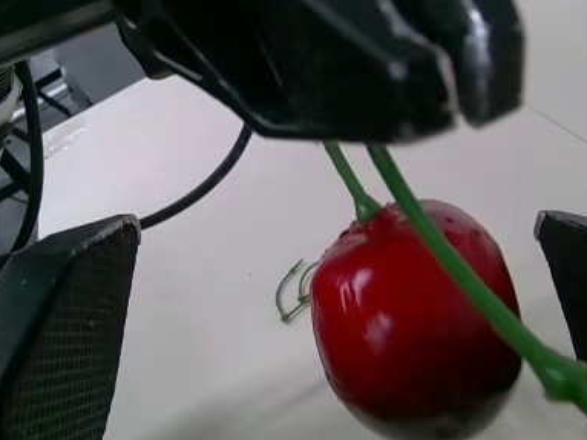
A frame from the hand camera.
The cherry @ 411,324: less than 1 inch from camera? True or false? false
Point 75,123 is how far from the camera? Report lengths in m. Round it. 0.72 meters
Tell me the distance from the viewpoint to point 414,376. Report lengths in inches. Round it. 3 inches
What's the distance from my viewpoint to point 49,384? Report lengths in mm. 65 millimeters
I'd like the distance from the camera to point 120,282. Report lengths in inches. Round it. 4 inches
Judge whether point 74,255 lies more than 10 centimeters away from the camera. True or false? false
